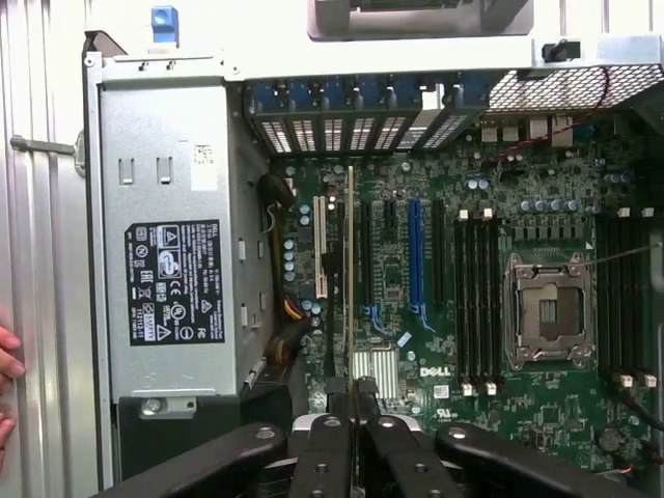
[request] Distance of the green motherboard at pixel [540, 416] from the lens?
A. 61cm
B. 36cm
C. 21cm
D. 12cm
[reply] B
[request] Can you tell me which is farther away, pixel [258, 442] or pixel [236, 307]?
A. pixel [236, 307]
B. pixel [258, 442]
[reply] A
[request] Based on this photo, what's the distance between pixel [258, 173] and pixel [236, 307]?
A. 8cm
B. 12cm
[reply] B
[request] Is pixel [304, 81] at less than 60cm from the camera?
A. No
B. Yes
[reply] B
